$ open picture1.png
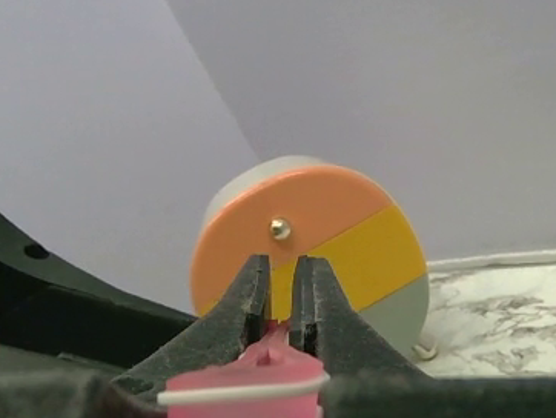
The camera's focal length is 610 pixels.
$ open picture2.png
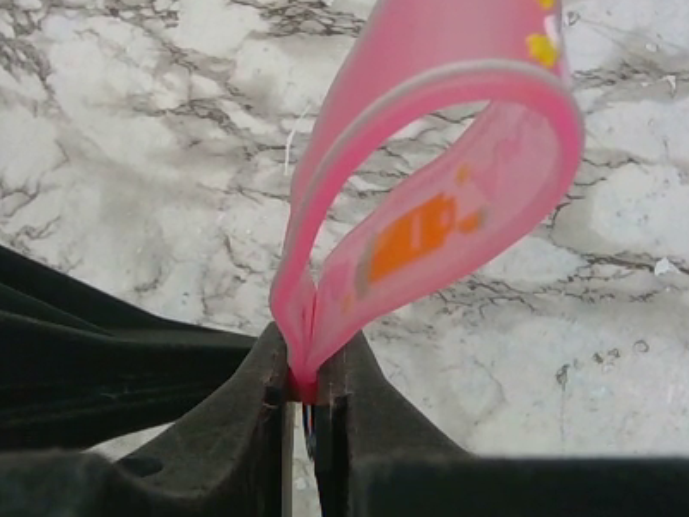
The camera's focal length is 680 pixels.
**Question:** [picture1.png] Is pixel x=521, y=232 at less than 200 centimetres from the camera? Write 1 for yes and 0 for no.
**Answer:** 1

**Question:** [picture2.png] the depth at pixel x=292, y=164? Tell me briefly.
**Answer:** Its depth is about 35.9 centimetres.

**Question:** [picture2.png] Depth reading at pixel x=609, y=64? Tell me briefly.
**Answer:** About 32.8 centimetres.

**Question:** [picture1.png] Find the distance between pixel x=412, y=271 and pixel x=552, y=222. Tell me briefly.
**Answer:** Somewhere around 22.8 centimetres.

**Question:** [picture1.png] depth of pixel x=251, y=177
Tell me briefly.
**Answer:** It's roughly 63.2 centimetres from the lens.

